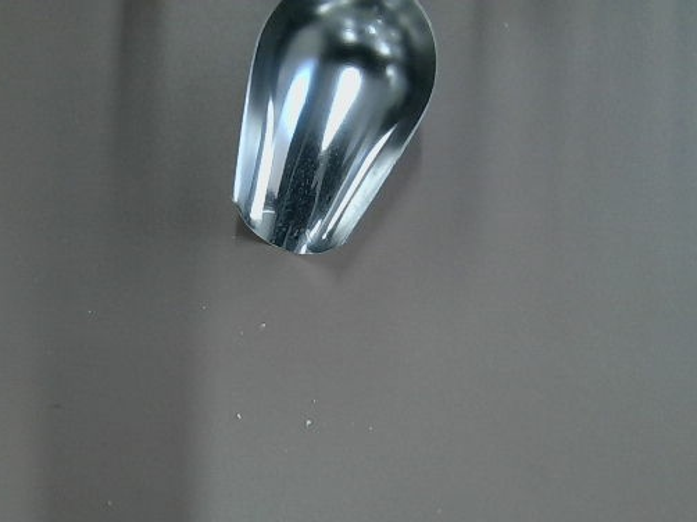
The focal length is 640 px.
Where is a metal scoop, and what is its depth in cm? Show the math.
Pixel: (343, 68)
Endpoints: (244, 108), (410, 135)
Size in pixels = sqrt((410 - 244)^2 + (135 - 108)^2) = 168 px
Real size ≈ 9.0 cm
Depth = focal length * real size / size in pixels = 640 * 9.0 / 168 = 34.3 cm
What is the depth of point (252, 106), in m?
0.345
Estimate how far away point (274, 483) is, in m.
0.377
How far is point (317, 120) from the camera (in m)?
0.351
